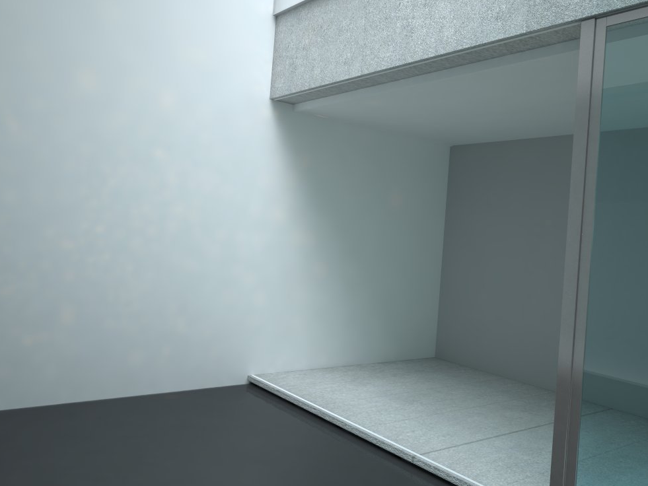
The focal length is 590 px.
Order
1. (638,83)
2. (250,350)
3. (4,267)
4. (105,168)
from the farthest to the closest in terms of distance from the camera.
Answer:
(250,350) > (105,168) > (4,267) > (638,83)

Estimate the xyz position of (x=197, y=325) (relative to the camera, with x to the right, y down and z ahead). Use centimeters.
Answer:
(-87, 57, 408)

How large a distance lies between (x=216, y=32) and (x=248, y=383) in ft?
8.27

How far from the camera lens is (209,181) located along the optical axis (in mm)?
4065

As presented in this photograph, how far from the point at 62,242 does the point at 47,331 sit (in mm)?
537

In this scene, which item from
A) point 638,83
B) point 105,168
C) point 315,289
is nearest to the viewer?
point 638,83

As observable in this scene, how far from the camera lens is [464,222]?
533 cm

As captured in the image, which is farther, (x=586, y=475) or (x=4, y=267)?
(x=4, y=267)

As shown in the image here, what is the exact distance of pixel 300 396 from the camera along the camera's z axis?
3903 mm

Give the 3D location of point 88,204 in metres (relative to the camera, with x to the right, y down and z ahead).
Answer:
(-1.44, -0.24, 3.59)

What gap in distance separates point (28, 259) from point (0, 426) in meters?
0.92

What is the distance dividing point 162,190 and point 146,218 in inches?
8.4

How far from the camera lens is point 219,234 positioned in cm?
413

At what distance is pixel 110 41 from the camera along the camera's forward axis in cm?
360

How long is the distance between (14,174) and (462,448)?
2.92 meters

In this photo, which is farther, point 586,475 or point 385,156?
point 385,156

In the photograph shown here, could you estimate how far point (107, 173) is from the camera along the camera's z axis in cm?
365

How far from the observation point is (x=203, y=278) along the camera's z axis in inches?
161

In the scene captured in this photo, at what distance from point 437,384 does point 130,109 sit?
2.96 metres

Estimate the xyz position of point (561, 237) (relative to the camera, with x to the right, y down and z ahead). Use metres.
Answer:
(1.85, -0.04, 4.56)

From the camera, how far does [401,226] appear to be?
519 centimetres

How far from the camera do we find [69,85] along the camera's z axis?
11.4 ft

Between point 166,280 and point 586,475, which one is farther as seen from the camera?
point 166,280
